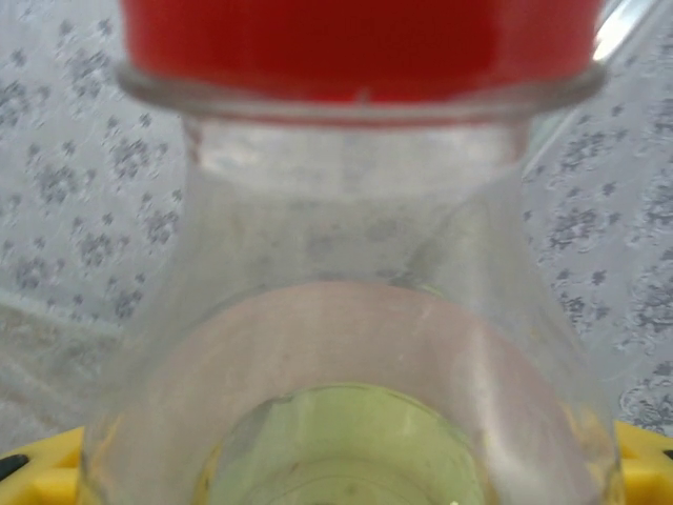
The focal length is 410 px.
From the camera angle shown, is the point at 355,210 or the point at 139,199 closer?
the point at 355,210

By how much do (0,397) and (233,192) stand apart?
1.062 ft

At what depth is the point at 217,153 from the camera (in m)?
0.321

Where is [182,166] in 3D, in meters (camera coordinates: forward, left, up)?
(0.455, 0.173, 0.096)

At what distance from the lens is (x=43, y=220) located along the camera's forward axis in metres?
0.462

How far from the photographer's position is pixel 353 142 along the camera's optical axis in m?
0.299

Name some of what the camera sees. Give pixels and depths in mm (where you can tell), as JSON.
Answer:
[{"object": "smooth red-capped bottle", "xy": [358, 315]}, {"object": "wallpaper", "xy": [84, 158], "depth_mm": 435}]

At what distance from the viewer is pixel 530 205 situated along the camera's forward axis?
1.478 ft

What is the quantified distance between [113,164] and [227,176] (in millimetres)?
197

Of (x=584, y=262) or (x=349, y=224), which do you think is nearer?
(x=349, y=224)

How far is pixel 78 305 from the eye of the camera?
0.527 meters

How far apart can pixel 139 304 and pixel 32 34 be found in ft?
1.038

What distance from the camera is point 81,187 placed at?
451mm

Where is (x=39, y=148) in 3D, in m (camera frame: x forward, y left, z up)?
(0.423, 0.311, 0.108)

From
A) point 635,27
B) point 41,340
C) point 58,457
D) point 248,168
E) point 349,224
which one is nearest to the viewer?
point 58,457

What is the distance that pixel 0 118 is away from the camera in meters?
0.403

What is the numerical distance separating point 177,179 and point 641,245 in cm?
45.5

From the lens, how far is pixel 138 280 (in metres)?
0.521
